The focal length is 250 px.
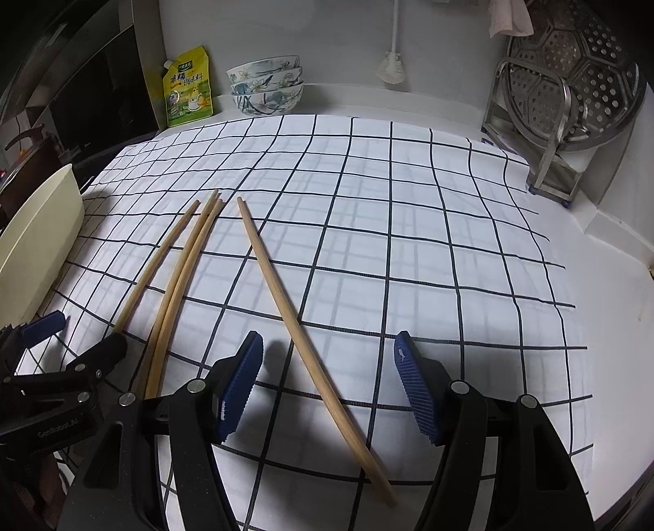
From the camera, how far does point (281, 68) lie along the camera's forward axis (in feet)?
0.840

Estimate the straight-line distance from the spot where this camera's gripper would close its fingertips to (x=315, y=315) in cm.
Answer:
2.1

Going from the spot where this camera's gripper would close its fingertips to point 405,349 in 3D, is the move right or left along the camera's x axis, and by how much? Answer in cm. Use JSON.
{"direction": "right", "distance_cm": 3.2}

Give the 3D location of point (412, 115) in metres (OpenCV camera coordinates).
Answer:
(0.150, -0.292, 0.362)

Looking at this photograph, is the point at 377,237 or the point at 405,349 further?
the point at 377,237

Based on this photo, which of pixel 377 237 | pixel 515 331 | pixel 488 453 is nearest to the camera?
pixel 488 453

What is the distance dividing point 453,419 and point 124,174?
18.65 inches

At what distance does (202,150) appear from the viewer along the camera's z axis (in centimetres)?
27.7

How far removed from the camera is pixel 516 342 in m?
0.122

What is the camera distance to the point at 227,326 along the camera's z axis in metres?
0.135

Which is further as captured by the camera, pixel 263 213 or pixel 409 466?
pixel 263 213

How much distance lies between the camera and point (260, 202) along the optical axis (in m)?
0.202

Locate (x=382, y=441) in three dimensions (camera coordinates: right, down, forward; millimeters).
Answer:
(25, 77, 99)

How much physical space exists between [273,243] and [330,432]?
0.415 feet

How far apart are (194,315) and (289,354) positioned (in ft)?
0.216

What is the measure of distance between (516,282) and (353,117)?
0.817 ft

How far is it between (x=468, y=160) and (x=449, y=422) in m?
0.276

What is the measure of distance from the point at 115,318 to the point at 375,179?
0.251m

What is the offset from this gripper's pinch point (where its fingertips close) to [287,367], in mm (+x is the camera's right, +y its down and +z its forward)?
(-22, 9, -7)

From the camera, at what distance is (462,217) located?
0.614 ft

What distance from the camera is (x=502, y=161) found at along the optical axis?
215 millimetres

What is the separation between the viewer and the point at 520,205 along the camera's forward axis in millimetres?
203

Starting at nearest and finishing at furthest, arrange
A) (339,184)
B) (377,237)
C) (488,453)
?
(488,453) < (377,237) < (339,184)

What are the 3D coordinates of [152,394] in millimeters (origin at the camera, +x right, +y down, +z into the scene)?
(-100, 66, 105)

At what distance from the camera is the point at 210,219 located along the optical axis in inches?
7.38

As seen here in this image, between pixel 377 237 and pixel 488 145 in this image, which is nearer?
pixel 377 237

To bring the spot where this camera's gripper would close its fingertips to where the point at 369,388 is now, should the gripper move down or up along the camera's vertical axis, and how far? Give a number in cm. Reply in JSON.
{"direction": "down", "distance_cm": 1.8}
